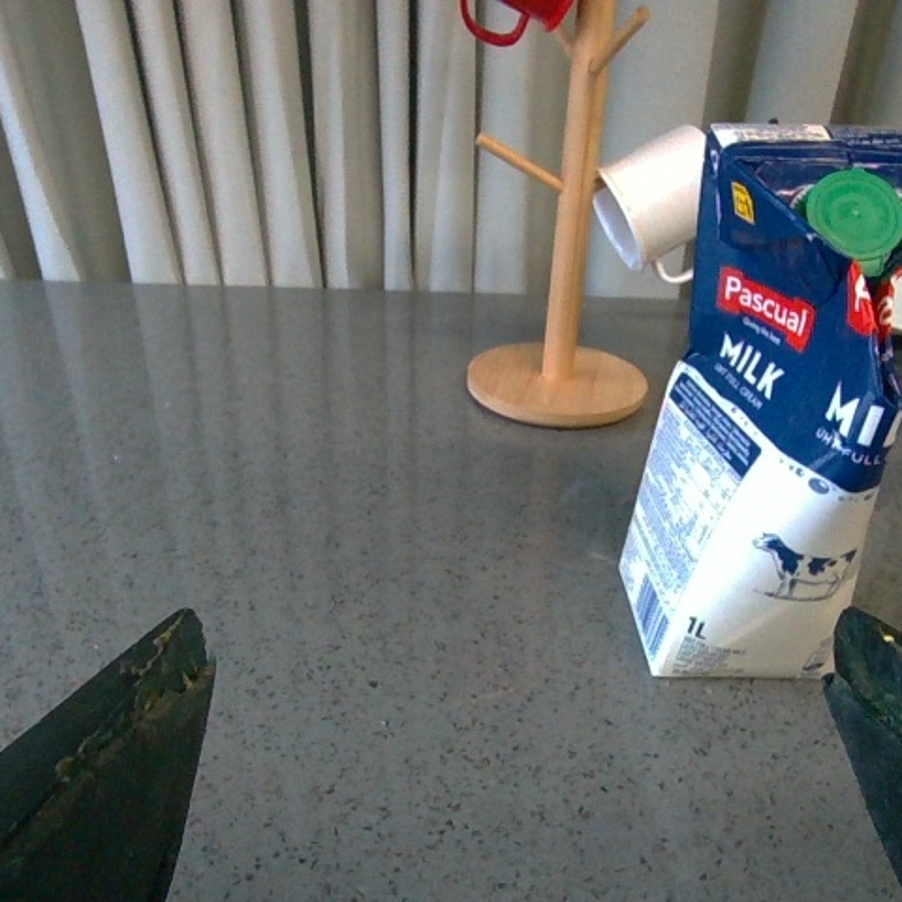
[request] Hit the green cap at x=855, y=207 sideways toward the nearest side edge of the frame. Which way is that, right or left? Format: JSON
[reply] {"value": "right"}
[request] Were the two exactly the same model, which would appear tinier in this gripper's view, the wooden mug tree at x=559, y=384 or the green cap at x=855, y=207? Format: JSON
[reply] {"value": "the wooden mug tree"}
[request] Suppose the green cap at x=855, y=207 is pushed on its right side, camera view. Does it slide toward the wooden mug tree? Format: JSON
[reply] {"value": "yes"}
